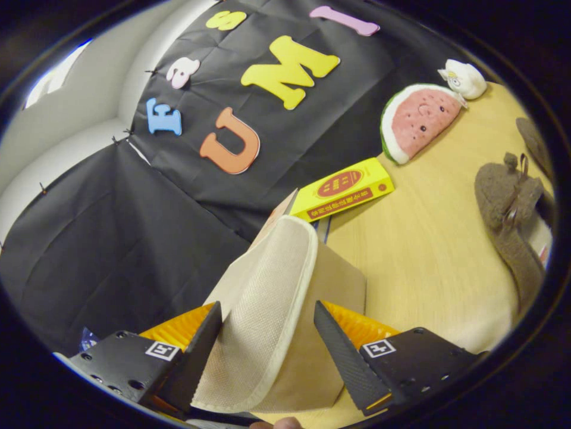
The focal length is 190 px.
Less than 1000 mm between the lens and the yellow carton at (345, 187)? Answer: Yes.
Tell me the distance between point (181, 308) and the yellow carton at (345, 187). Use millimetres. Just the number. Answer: 937
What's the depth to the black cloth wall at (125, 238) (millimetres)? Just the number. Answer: 758
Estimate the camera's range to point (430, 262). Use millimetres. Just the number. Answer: 181
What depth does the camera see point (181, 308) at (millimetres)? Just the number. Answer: 733
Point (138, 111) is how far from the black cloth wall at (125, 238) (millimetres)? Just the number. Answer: 1042
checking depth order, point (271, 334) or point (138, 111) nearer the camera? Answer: point (271, 334)
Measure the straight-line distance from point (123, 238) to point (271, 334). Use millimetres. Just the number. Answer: 1086
